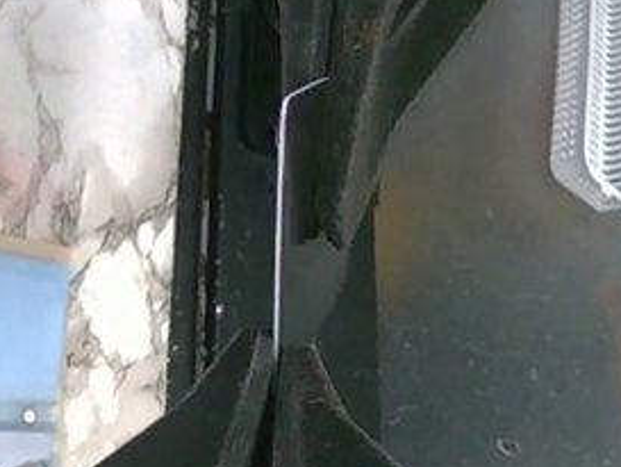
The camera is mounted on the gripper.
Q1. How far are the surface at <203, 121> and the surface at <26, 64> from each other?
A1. ~0.105 meters

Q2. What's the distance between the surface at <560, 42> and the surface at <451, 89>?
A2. ~0.185 meters

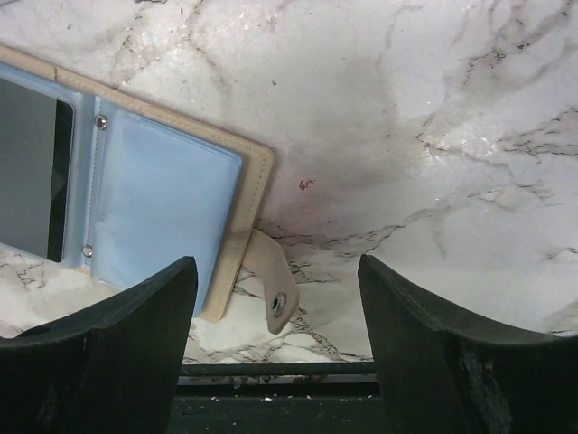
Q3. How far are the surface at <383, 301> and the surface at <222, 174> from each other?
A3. ~0.085 meters

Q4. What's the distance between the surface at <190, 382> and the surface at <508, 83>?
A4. ~0.239 meters

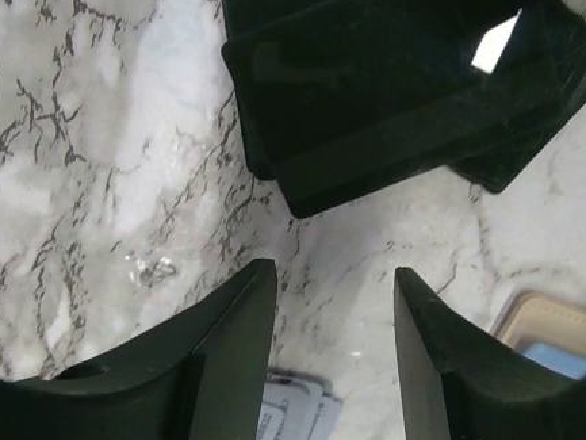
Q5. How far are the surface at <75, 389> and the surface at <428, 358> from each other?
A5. ~0.049 meters

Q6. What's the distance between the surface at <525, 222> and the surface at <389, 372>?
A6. ~0.070 meters

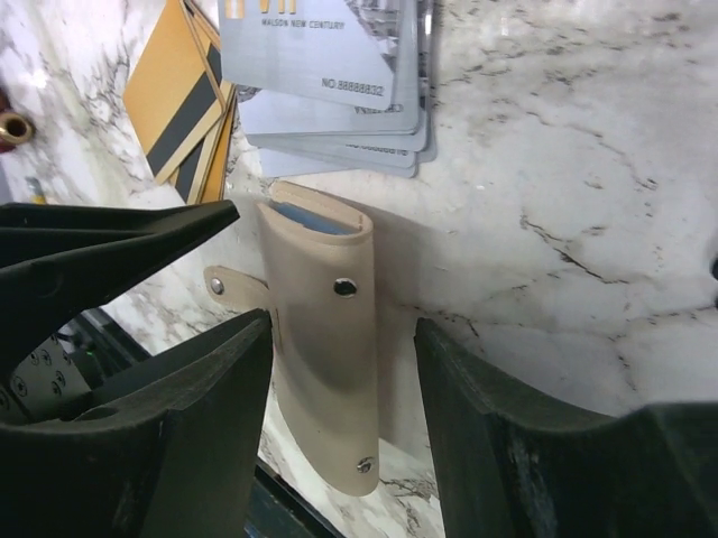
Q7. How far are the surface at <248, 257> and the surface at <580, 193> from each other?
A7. ~0.154 meters

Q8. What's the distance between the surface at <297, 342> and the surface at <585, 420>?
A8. ~0.108 meters

